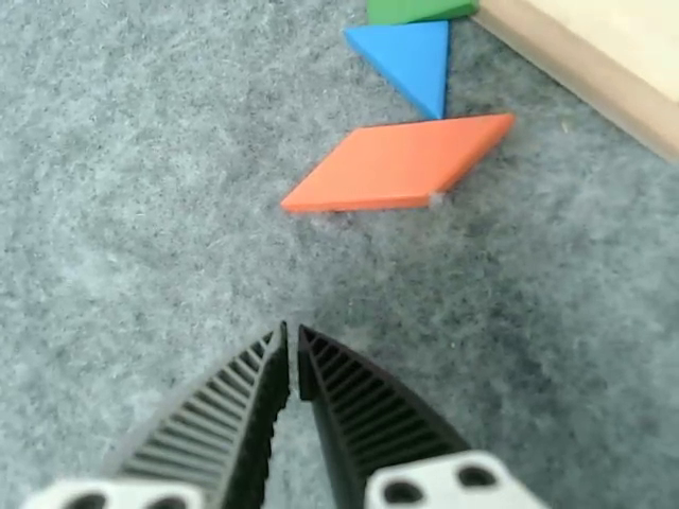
For this photo, is the spot at (72,325) or the spot at (311,422) closer to the camera?
the spot at (311,422)
For this photo, is the spot at (211,243) or the spot at (415,157) closer to the camera?
the spot at (415,157)
What's the camera depth reading for the spot at (595,106) (metres)? No need to be exact.
0.13 m
Guess how far the spot at (295,406) is from the lens. Give it in metres. No need to be exact.
0.14 m
How far away does the spot at (417,27) sit from the point where this was shot (metres)? No need to be exact.
0.14 m
Straight-line distance, the spot at (415,157) to the spot at (211,243) (metres)? No need to be exact.
0.07 m
